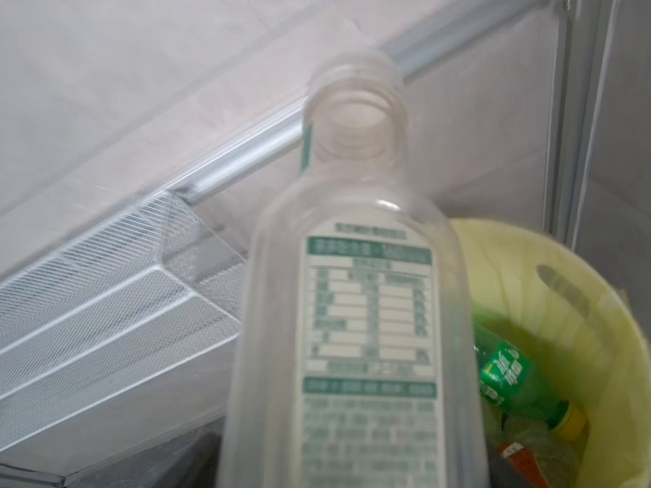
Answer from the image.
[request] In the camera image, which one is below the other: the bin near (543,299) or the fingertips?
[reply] The fingertips.
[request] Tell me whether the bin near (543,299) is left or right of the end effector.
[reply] Right.
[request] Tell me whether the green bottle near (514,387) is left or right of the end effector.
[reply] Right.
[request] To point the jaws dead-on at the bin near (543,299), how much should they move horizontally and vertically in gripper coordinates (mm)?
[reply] Right: 194 millimeters, then down: 72 millimeters.
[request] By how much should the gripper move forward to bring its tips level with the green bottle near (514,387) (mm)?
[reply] 162 millimeters.
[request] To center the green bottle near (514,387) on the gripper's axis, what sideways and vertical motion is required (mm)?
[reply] Right: 170 millimeters, then down: 147 millimeters.
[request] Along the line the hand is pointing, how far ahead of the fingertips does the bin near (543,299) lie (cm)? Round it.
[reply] 19 centimeters.
